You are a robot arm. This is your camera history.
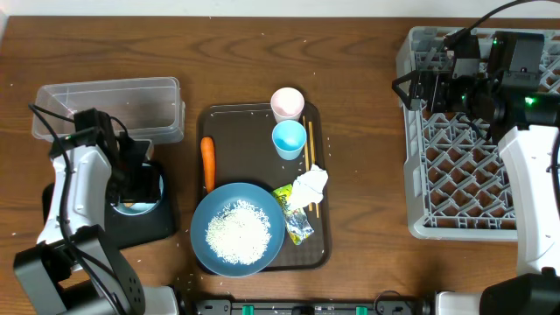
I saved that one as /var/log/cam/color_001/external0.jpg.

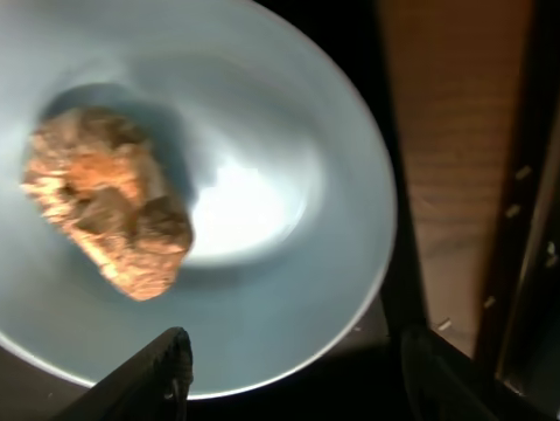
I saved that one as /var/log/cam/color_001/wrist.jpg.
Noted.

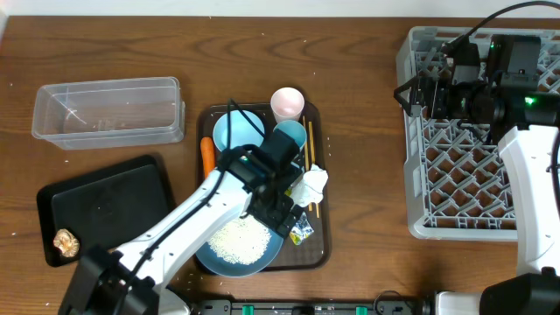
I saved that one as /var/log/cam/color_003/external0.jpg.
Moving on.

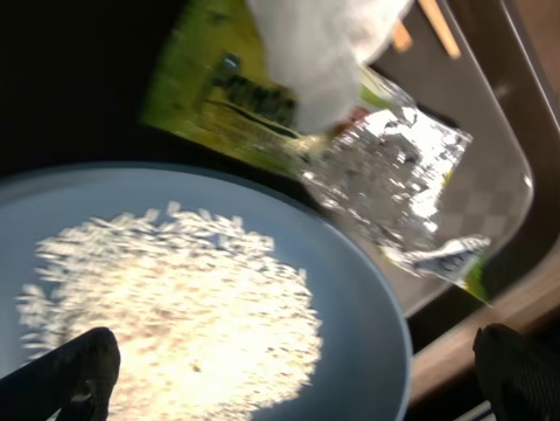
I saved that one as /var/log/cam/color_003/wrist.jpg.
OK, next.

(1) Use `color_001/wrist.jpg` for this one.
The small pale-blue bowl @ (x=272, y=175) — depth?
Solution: 0.135 meters
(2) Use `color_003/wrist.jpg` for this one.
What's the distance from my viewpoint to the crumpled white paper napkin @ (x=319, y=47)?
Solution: 0.120 meters
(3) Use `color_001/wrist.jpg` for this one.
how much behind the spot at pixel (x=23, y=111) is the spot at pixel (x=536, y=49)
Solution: 0.021 meters
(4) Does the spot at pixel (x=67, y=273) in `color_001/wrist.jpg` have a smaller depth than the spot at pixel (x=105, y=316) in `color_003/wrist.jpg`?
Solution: yes
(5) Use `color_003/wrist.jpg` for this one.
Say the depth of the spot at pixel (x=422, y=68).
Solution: 0.154 meters
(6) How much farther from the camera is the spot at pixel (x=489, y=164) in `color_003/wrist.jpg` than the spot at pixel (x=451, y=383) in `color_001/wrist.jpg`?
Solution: 0.109 meters
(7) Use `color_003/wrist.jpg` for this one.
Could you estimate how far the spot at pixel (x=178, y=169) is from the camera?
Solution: 0.144 meters
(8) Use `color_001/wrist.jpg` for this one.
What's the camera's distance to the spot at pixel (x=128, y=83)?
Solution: 0.118 meters
